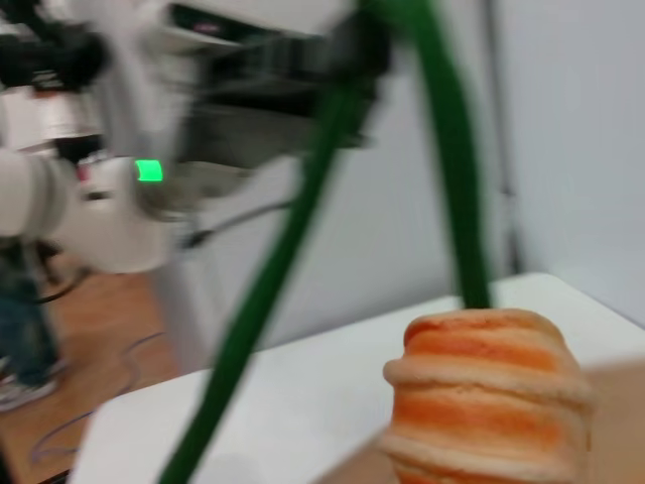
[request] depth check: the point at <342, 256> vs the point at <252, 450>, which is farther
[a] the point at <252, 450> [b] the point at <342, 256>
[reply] [b] the point at <342, 256>
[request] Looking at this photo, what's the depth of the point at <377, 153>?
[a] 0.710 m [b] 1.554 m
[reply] [a] 0.710 m
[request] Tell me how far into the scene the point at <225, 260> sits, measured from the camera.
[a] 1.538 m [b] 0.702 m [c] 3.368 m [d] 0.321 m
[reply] [b] 0.702 m
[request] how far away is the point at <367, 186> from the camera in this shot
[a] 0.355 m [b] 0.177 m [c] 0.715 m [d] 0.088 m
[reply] [c] 0.715 m
